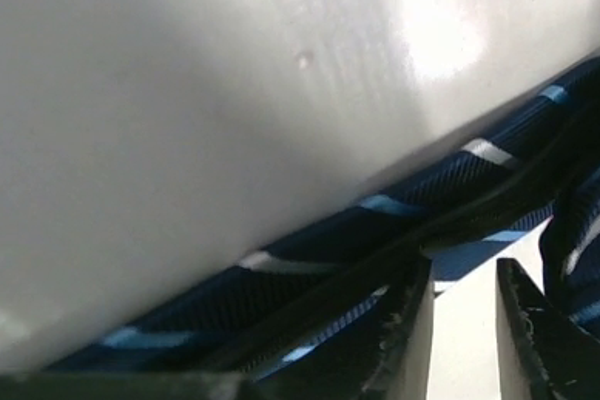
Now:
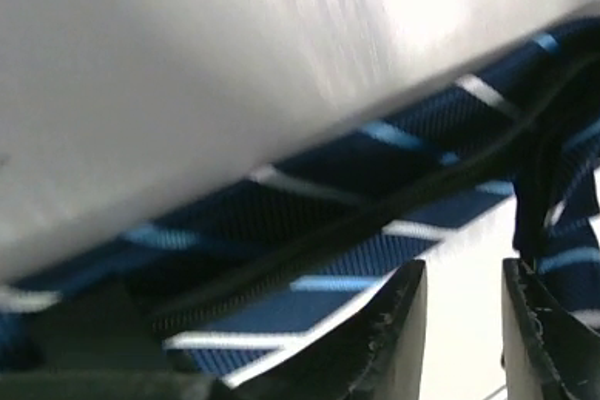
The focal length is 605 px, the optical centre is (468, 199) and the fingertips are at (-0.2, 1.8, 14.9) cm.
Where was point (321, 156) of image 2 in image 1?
[315, 234]
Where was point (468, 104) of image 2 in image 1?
[476, 166]
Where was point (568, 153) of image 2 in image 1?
[579, 197]
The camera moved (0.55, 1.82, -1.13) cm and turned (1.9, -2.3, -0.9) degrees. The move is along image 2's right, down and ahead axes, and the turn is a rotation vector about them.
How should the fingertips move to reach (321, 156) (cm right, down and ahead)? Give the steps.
Match in image 1: (315, 234)
Lens distortion: small
With the camera's turn undone = (315, 234) rotated by (-1.9, 2.3, 0.9) degrees = (340, 252)
Shift in y = 252 - 156 = 96 px
Pixels from centre = 252 - 199 = 53 px
Depth = (focal length * move down - pixels from centre * move ahead) / shift = (605 * 1.82 - 53 * (-1.13)) / 96 = (1101.1 - (-59.89)) / 96 = 1160.99 / 96 = 12.1 cm
Right of the camera = (x - centre x) * depth / focal length = (321 - 468) * 12.1 / 605 = -2.9 cm
Down from the camera = (y - centre y) * depth / focal length = (156 - 199) * 12.1 / 605 = -0.9 cm
Offset = (right, down, depth) - fingertips = (-2.9, -0.9, 12.1) - (-0.2, 1.8, 14.9) = (-2.7, -2.7, -2.8) cm
Between the fingers? no
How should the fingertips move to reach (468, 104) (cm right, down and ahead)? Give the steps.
Match in image 1: (476, 166)
Lens distortion: small
With the camera's turn undone = (476, 166) rotated by (-1.9, 2.3, 0.9) degrees = (501, 186)
Shift in y = 186 - 104 = 82 px
Pixels from centre = 186 - 199 = -13 px
Depth = (focal length * move down - pixels from centre * move ahead) / shift = (605 * 1.82 - (-13) * (-1.13)) / 82 = (1101.1 - 14.69) / 82 = 1086.41 / 82 = 13.2 cm
Right of the camera = (x - centre x) * depth / focal length = (468 - 468) * 13.2 / 605 = 0.0 cm
Down from the camera = (y - centre y) * depth / focal length = (104 - 199) * 13.2 / 605 = -2.1 cm
Offset = (right, down, depth) - fingertips = (0.0, -2.1, 13.2) - (-0.2, 1.8, 14.9) = (0.2, -3.9, -1.7) cm
Between the fingers? no
